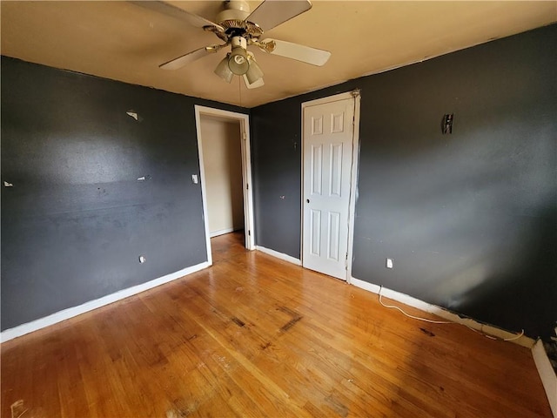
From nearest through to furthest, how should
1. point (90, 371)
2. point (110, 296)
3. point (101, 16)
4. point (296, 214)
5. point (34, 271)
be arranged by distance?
point (101, 16) → point (90, 371) → point (34, 271) → point (110, 296) → point (296, 214)

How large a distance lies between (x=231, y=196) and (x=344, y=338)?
3.68m

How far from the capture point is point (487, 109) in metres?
1.66

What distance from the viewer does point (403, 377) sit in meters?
1.47

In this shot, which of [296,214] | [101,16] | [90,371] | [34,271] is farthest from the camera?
[296,214]

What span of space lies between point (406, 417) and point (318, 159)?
230 centimetres

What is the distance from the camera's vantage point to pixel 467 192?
1795 mm

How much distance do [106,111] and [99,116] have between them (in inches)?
3.4

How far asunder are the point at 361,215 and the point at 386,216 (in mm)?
260

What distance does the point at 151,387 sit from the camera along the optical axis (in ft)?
4.70

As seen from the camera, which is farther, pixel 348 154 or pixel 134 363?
pixel 348 154

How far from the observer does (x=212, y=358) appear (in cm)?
164

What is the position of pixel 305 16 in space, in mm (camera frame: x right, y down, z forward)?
(154, -1117, 1283)

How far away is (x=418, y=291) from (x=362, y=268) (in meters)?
0.56

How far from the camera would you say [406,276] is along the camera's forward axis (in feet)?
7.25

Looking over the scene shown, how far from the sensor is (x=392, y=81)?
2.08 m

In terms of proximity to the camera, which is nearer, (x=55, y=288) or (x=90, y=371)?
(x=90, y=371)

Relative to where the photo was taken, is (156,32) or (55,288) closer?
(156,32)

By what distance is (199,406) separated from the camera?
1.31 m

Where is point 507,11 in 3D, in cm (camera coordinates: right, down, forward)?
(133, -114, 129)

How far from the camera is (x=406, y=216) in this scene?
7.03ft

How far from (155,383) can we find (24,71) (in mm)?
2582

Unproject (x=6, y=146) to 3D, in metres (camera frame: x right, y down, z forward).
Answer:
(-2.15, -0.49, 1.75)
